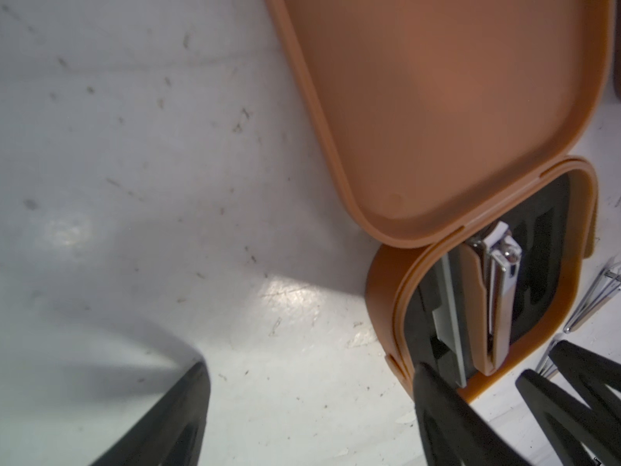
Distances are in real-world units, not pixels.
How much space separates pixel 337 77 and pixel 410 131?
0.03 m

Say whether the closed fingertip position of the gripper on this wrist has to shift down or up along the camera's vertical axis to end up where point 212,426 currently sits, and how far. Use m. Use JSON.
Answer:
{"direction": "down", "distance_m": 0.024}

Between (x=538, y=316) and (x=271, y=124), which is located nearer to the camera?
(x=271, y=124)

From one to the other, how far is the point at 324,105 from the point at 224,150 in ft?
0.09

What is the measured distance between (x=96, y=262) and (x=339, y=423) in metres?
0.13

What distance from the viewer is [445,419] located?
0.244 feet

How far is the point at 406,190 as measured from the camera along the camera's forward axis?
0.271 feet

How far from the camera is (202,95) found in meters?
0.06

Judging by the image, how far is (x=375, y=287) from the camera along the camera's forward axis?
10.3cm

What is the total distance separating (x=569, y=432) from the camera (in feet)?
0.38

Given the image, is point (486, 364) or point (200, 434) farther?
point (486, 364)

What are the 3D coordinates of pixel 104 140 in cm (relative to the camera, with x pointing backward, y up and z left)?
(-6.1, 2.0, 4.8)

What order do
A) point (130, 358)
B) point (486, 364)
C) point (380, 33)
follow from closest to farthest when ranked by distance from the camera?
point (380, 33)
point (130, 358)
point (486, 364)

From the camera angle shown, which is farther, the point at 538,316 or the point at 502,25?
the point at 538,316

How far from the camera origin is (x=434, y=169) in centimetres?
8.3

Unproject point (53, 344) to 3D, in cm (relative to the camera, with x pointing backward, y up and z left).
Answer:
(-7.6, -3.0, 7.3)

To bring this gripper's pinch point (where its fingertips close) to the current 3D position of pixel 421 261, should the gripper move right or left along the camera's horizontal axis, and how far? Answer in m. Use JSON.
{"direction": "right", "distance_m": 0.036}

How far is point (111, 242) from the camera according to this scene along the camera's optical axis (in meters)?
0.07

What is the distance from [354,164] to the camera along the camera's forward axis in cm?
7.3

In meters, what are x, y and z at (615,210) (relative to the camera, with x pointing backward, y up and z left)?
(-0.164, 0.014, -0.196)

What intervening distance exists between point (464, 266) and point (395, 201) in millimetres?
42

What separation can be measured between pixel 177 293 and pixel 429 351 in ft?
0.34

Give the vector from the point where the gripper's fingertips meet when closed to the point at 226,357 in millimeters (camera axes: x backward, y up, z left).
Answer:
(-2, 6, 33)

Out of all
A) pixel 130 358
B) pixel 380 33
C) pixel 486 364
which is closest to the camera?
pixel 380 33

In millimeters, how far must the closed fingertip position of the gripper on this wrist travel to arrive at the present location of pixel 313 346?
17

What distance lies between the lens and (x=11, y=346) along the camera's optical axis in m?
0.07

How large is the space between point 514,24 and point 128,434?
14.7 cm
